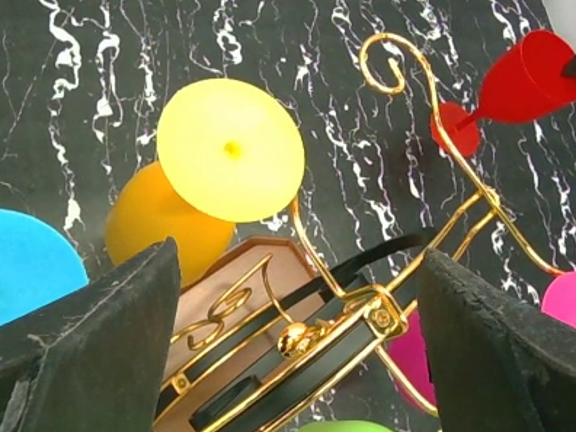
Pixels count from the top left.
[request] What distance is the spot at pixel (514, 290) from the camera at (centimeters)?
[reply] 66.8cm
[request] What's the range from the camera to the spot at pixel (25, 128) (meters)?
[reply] 0.513m
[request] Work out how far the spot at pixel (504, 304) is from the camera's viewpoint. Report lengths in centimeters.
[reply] 10.2cm
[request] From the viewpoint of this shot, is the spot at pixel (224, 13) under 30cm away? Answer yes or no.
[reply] no
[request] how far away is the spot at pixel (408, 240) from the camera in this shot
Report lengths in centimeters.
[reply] 39.8cm
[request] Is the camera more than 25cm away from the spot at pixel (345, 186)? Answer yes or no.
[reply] yes
